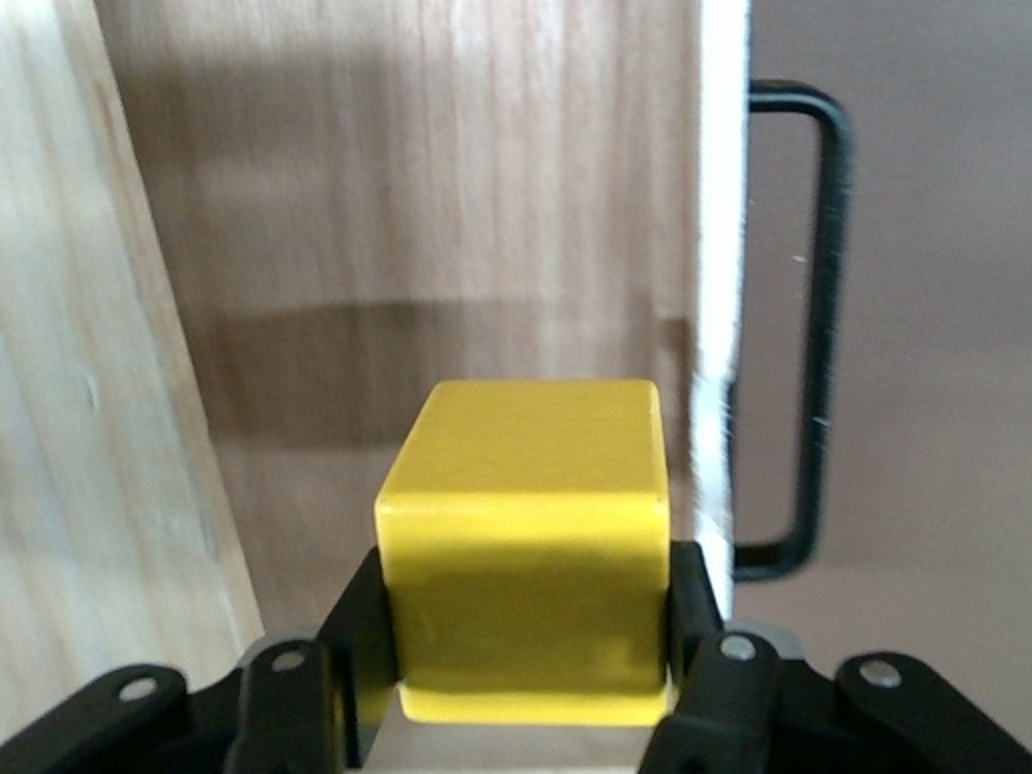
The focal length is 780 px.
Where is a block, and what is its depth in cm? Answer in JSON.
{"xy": [525, 549], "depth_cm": 12.8}
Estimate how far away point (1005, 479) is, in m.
0.416
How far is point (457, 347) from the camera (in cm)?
28.5
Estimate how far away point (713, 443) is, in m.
0.222
